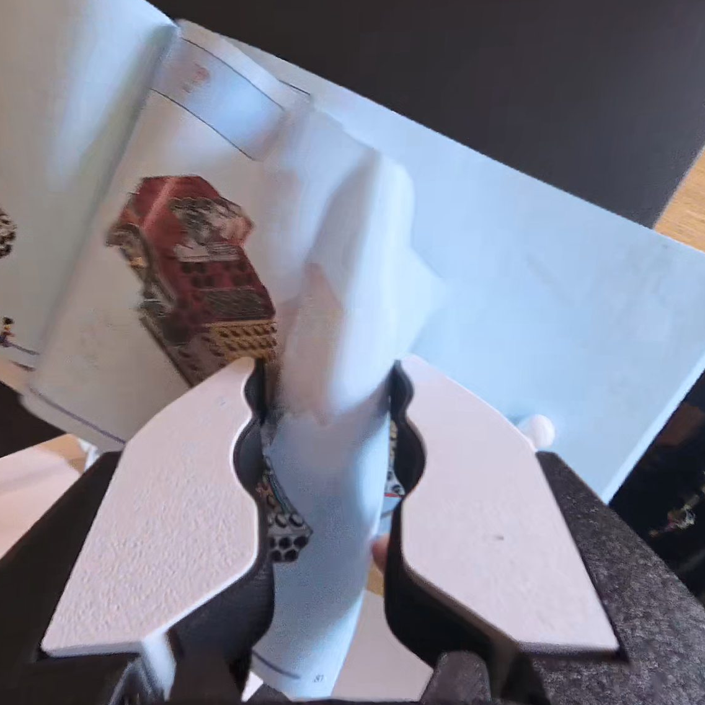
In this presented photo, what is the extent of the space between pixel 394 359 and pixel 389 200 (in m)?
0.036

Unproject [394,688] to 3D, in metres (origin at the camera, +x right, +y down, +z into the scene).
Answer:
(0.025, 0.206, 0.289)

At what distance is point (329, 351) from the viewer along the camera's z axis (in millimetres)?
115

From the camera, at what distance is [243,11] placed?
162 millimetres

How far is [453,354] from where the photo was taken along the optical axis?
0.146 m

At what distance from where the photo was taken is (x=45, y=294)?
0.175 m

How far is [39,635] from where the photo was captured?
58 mm

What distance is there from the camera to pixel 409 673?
0.986 feet

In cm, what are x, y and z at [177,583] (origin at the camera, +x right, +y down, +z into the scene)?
(-2.5, 3.2, 6.6)

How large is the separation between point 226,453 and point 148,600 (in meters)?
0.031

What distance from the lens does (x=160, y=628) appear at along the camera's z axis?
60 millimetres

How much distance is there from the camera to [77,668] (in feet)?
0.182

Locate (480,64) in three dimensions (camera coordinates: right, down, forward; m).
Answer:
(0.034, -0.078, 0.146)

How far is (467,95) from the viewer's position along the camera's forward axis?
0.147m
